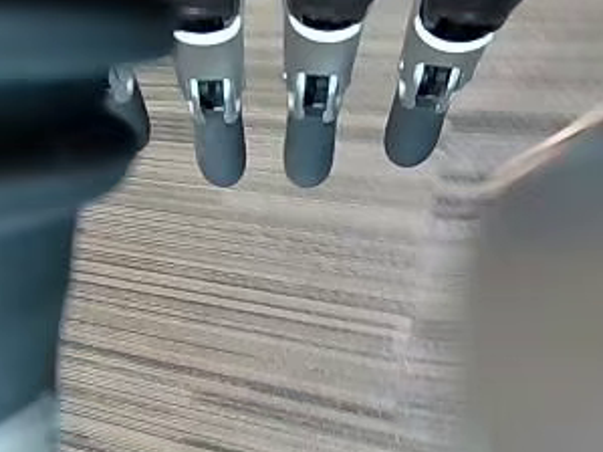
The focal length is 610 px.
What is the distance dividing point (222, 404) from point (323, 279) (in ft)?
0.541

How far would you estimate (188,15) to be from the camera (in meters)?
0.099

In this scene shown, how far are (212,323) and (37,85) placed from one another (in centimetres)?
57.7

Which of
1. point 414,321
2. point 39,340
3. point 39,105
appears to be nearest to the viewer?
point 39,105

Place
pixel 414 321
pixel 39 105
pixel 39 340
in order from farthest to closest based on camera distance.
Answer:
pixel 414 321 → pixel 39 340 → pixel 39 105

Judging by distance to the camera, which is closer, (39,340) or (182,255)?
(39,340)

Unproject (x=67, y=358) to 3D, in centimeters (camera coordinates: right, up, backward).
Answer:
(-27.1, -15.1, -67.8)

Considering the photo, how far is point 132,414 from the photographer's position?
634 millimetres

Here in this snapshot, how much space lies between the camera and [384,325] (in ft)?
1.839

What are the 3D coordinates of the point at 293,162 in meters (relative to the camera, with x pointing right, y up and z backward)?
(-0.003, 0.018, -0.183)

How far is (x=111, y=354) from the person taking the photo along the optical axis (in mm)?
657

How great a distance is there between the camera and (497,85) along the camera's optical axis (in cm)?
56.4

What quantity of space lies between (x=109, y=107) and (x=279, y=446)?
55.0 centimetres

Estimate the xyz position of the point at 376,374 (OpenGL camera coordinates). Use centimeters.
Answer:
(7.0, -13.7, -55.4)

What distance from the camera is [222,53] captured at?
0.418ft

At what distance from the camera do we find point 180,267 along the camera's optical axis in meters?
0.649

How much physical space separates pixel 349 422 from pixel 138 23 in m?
0.534

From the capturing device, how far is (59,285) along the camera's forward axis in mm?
85

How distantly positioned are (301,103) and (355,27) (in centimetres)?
2.7

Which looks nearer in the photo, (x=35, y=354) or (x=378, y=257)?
(x=35, y=354)

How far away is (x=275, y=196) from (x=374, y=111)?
0.123m

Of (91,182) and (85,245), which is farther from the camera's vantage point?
(85,245)

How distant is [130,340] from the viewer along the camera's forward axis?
0.653 m
